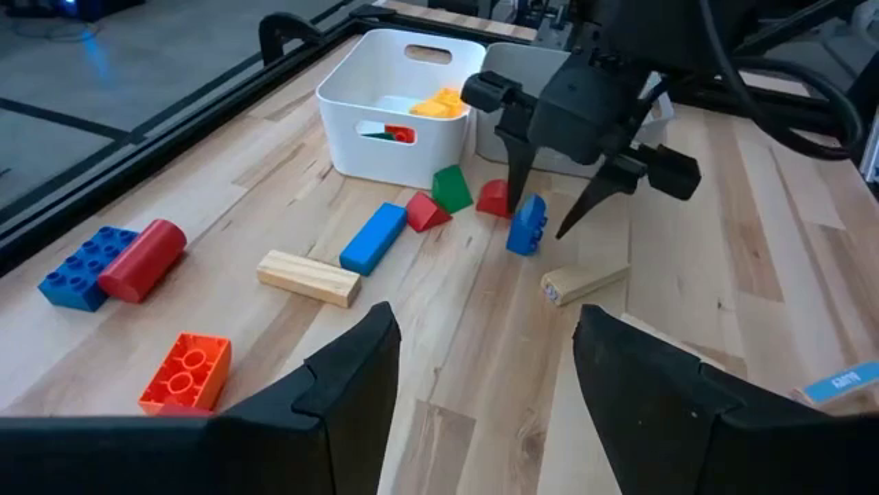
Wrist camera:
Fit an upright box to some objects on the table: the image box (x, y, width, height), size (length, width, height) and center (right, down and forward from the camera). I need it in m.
- wooden block: [257, 250, 103, 58]; [0.077, 0.024, 0.017]; [-0.099, 0.025, 0.339] m
- blue rectangular block: [341, 202, 66, 74]; [0.076, 0.026, 0.016]; [-0.052, -0.006, 0.376] m
- red triangular block: [407, 191, 45, 41]; [0.031, 0.029, 0.019]; [-0.013, -0.031, 0.404] m

